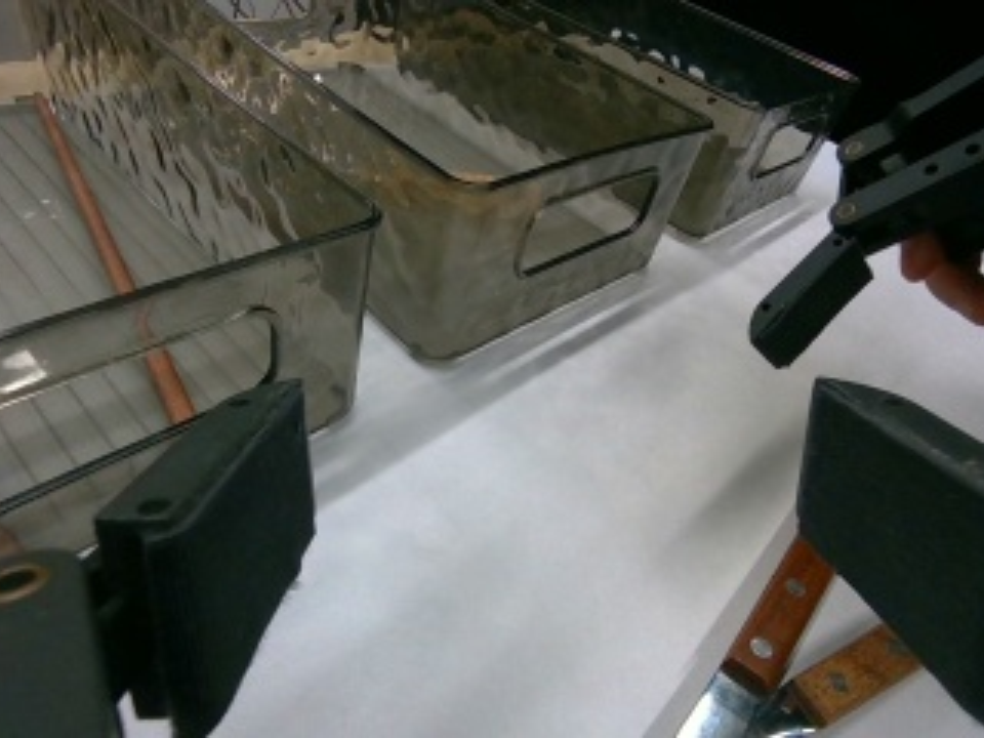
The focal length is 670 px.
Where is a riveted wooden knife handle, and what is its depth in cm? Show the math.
Position in the image: (761, 653)
Edge pixels: (757, 605), (803, 630)
Size in the image = √((803 - 757)² + (630 - 605)²) = 52 px
True size ≈ 1.4 cm
Distance from the camera = focal length × true size / size in the image = 670 × 1.4 / 52 = 18.0 cm
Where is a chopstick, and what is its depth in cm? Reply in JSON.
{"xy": [161, 370], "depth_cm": 20.6}
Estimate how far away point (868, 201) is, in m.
0.193
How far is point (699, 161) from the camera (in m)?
0.347
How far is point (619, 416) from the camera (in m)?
0.254
